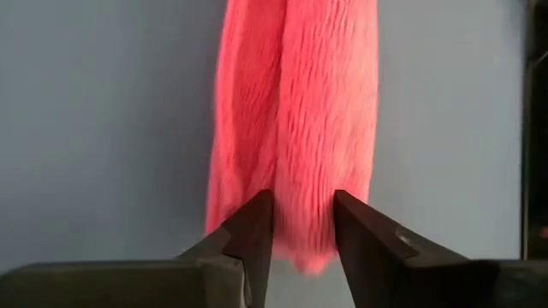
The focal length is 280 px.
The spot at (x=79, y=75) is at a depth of 8.7 centimeters.
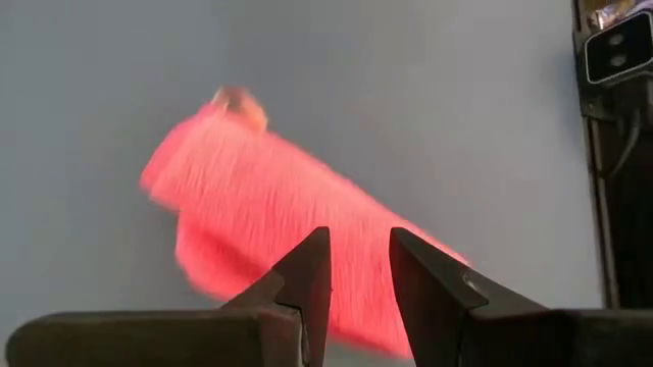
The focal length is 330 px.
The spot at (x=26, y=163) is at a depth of 14.2 centimeters.
